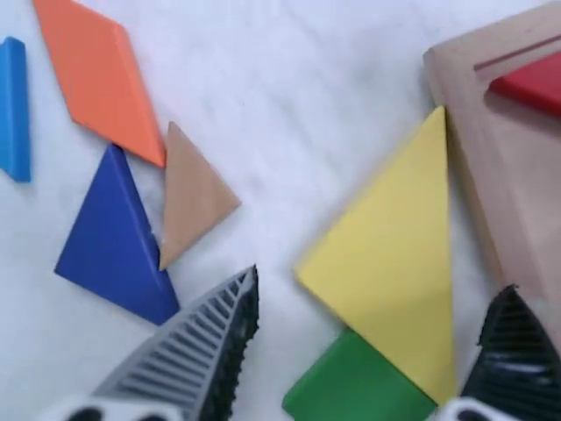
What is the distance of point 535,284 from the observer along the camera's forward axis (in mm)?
127

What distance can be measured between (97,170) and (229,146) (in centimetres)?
4.3

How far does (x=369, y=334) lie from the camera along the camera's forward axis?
0.130 meters

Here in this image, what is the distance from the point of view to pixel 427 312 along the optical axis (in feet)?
0.423

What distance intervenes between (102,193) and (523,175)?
134 mm

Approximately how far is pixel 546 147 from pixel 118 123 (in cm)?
13.5

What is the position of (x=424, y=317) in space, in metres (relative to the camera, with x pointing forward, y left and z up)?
(0.129, -0.047, -0.034)

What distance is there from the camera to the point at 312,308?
13.4 centimetres

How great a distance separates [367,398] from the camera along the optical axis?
13.0cm

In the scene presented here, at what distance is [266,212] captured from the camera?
13.3cm

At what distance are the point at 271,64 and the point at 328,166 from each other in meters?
0.038

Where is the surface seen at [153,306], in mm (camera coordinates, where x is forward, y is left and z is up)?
(129, 41, -31)

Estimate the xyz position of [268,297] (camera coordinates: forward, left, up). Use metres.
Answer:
(0.135, 0.004, -0.029)

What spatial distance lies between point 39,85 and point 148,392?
0.113 m

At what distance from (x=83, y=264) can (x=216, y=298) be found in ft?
0.172

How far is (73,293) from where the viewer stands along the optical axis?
0.140 metres

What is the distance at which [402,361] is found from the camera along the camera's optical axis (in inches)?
5.09

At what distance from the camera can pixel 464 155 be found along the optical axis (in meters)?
0.125
